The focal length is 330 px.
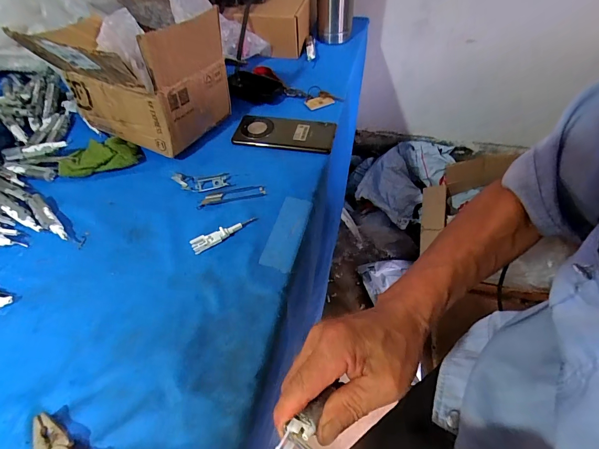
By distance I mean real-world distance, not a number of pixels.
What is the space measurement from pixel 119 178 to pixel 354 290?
2.451ft

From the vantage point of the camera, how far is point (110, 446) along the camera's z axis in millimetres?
289

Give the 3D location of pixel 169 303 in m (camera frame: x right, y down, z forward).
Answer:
(-0.146, 0.088, 0.368)

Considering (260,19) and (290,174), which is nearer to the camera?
(290,174)

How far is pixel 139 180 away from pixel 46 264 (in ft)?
0.53

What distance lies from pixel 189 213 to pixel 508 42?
2.740ft

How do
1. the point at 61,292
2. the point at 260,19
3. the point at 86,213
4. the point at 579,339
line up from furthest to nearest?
1. the point at 260,19
2. the point at 86,213
3. the point at 61,292
4. the point at 579,339

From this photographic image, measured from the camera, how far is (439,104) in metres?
0.93

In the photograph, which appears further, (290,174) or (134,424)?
(290,174)

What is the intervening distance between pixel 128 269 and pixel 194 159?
0.19m

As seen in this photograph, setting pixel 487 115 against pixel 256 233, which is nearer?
pixel 256 233

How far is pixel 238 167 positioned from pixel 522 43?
0.76 metres

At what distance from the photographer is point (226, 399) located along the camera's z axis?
0.31m

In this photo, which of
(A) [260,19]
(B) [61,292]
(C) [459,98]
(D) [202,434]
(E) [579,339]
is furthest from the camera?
(C) [459,98]

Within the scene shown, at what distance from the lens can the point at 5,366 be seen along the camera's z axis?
339mm

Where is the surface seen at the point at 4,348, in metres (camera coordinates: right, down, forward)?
(-0.315, 0.132, 0.351)

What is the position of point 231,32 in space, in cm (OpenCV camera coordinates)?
(-13.1, -37.0, 63.5)

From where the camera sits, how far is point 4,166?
51.3 cm

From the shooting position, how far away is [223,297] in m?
0.37

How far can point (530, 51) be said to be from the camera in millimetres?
784

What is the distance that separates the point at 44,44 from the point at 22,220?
0.23m

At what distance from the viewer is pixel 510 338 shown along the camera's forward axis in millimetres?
343

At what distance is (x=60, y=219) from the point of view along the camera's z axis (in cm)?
44.7
